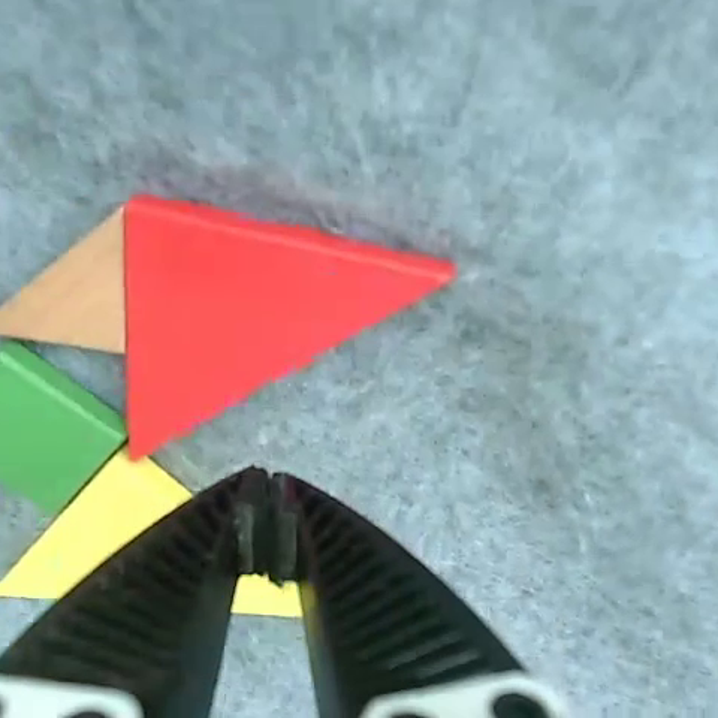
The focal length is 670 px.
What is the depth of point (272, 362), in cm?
15.6
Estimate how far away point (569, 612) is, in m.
0.200
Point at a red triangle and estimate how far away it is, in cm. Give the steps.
Location: (250, 307)
Opposite edges: (205, 206), (297, 368)
Size in the image = √((297 − 205)² + (368 − 206)²) = 186 px
Real size ≈ 4.2 cm
Distance from the camera = focal length × real size ÷ size in the image = 670 × 4.2 ÷ 186 = 15.1 cm
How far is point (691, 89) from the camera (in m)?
0.131
